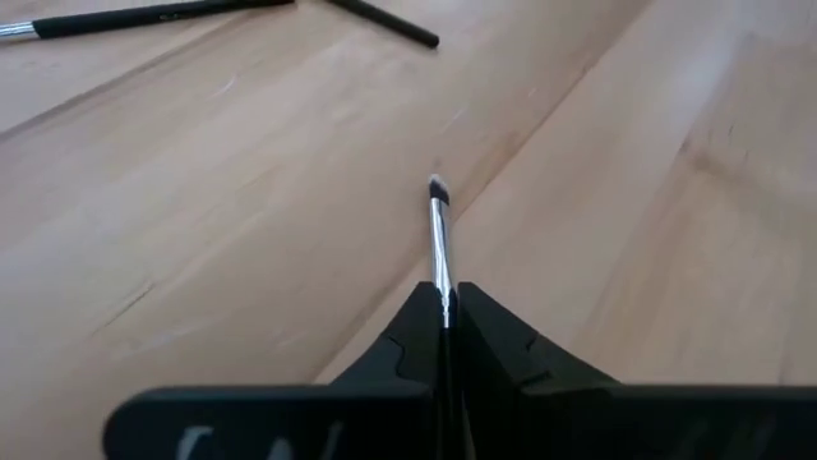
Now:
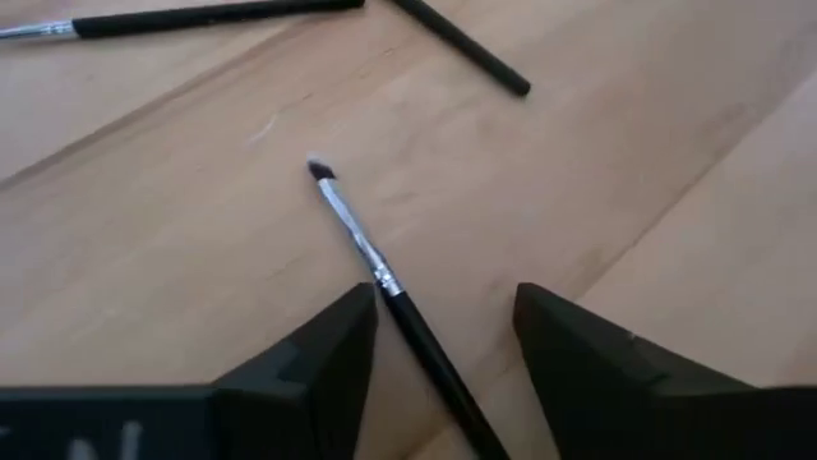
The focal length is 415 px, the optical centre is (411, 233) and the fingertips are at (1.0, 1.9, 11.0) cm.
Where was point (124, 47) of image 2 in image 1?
[82, 43]
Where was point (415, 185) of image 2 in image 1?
[358, 111]
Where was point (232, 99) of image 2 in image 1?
[193, 67]
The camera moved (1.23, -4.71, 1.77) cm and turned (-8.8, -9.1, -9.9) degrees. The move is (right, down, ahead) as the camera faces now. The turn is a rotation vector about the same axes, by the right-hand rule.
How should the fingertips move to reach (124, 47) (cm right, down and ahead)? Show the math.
Match in image 1: (82, 43)
Lens distortion: small
With the camera's turn undone = (82, 43) rotated by (8.8, 9.1, 9.9) degrees = (195, -65)
Parallax in y = -65 − 47 = -112 px
Pixels from centre = -65 − 233 = -298 px
Depth = (focal length × move down − pixels from centre × move ahead) / parallax = (415 × (-4.71) − (-298) × 1.77) / (-112) = (-1954.65 − (-527.46)) / (-112) = -1427.19 / (-112) = 12.7 cm
Right of the camera ≈ -8.9 cm
Down from the camera ≈ -5.8 cm
Offset = (right, down, depth) − fingertips = (-8.9, -5.8, 12.7) − (1.0, 1.9, 11.0) = (-9.9, -7.7, 1.7) cm
Between the fingers? no
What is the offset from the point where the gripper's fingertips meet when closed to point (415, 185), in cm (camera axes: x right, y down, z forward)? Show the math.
Match in image 1: (358, 111)
Lens distortion: small
With the camera's turn undone = (358, 111) rotated by (8.8, 9.1, 9.9) degrees = (452, 37)
Parallax in y = 37 − 185 = -148 px
Pixels from centre = 37 − 233 = -196 px
Depth = (focal length × move down − pixels from centre × move ahead) / parallax = (415 × (-4.71) − (-196) × 1.77) / (-148) = (-1954.65 − (-346.92)) / (-148) = -1607.73 / (-148) = 10.9 cm
Right of the camera = (x − centre x) × depth / focal length = (415 − 411) × 10.9 / 415 = 0.1 cm
Down from the camera = (y − centre y) × depth / focal length = (185 − 233) × 10.9 / 415 = -1.3 cm
Offset = (right, down, depth) − fingertips = (0.1, -1.3, 10.9) − (1.0, 1.9, 11.0) = (-0.9, -3.2, -0.1) cm
Between the fingers? no
